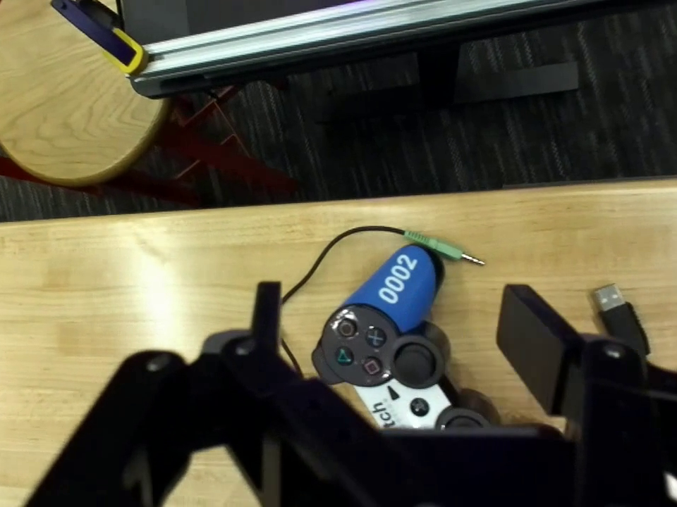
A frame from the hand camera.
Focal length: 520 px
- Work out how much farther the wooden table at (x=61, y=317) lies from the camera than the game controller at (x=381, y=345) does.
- ~9.2 cm
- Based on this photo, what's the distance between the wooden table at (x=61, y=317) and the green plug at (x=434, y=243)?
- ~27.8 cm
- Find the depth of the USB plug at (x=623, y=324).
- ~29.8 cm
